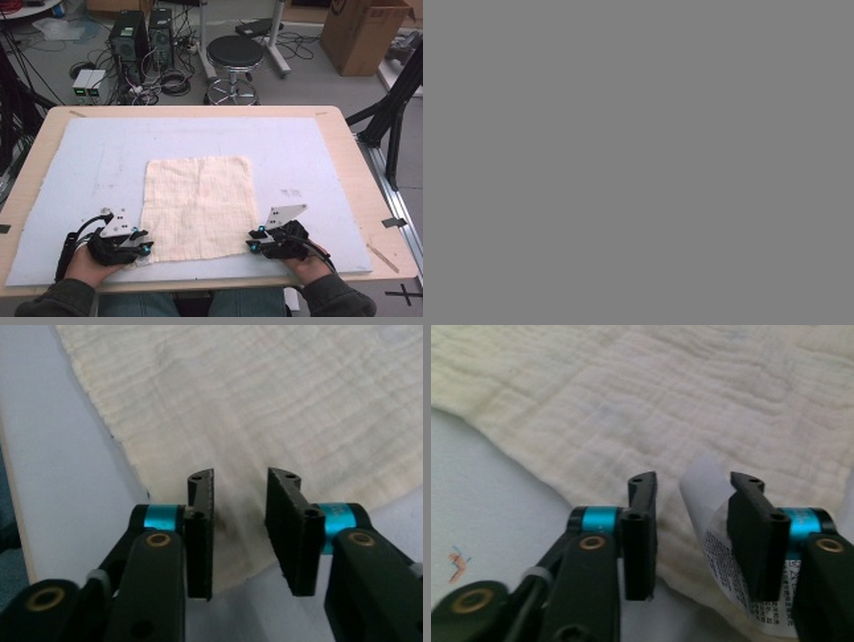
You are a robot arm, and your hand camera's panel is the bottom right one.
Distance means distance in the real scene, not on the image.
How long would a straight line from the spot at pixel <719, 399> to the spot at pixel <643, 382> be? Answer in a sentence.
The spot at pixel <719, 399> and the spot at pixel <643, 382> are 1.5 inches apart.
Measure the spot at pixel <651, 602> to the spot at pixel <552, 395>, straight line. Answer in a sentence.
Taking depth into account, the spot at pixel <651, 602> and the spot at pixel <552, 395> are 4.2 inches apart.
Could you check which is nearer to the camera, the spot at pixel <552, 395> or the spot at pixel <651, 602>? Answer in a sentence.
In the depth comparison of the spot at pixel <552, 395> and the spot at pixel <651, 602>, the closer one is the spot at pixel <651, 602>.
